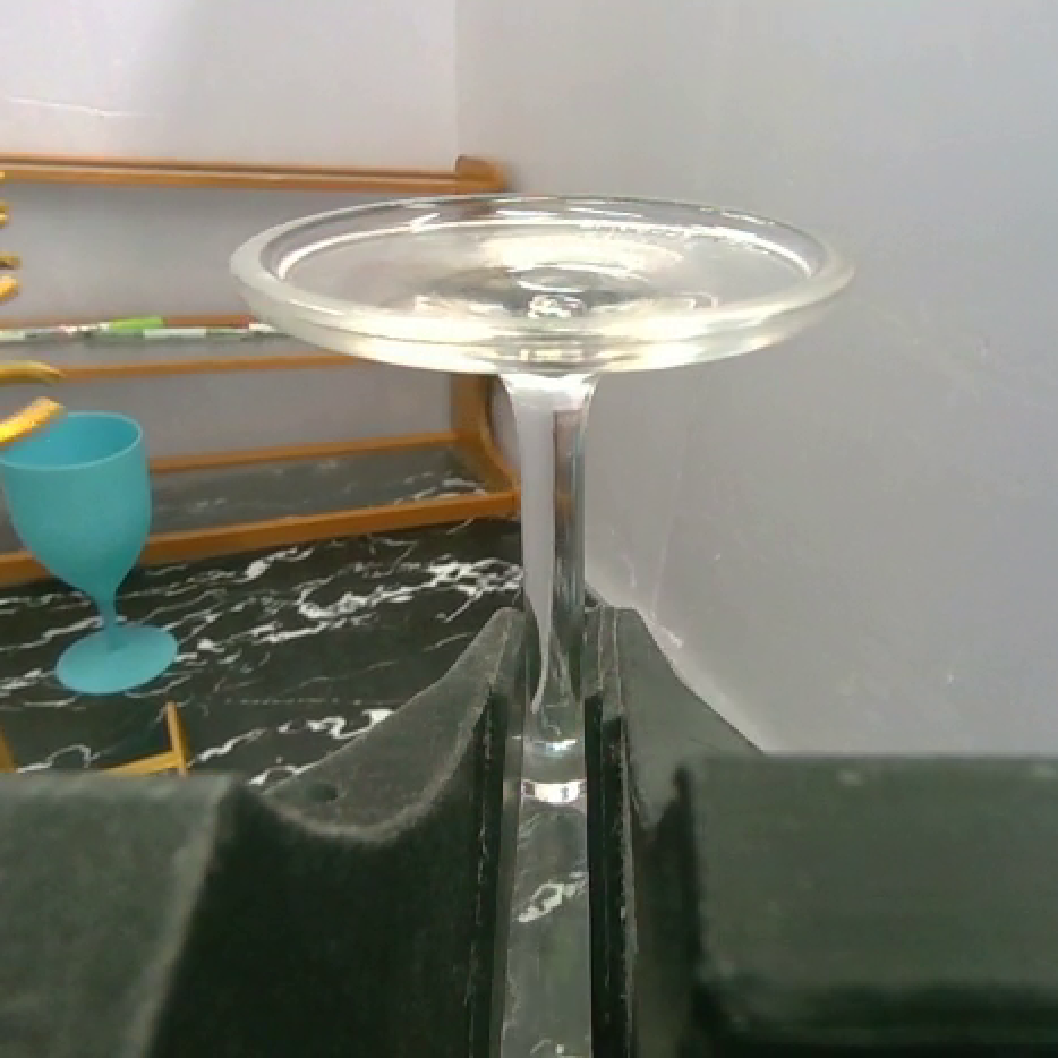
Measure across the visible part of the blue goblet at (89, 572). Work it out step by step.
Physical size ~ 18.2 cm
Edge pixels: (63, 416), (109, 691)
Size in pixels = sqrt((109 - 63)**2 + (691 - 416)**2) = 279 px
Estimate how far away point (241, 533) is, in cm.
73.4
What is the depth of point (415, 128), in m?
0.83
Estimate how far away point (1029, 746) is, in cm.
42.8
